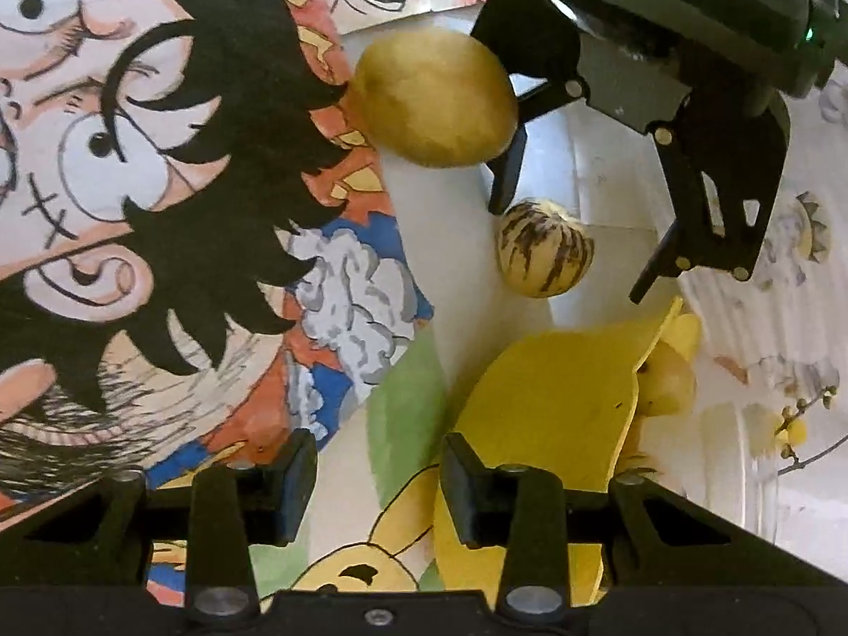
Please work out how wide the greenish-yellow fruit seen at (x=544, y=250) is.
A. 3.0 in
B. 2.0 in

B

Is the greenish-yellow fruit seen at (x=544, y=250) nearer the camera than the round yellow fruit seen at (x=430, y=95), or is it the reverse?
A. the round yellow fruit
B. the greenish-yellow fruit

A

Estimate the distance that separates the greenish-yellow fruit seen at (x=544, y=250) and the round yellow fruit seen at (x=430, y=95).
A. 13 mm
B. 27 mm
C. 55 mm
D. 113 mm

D

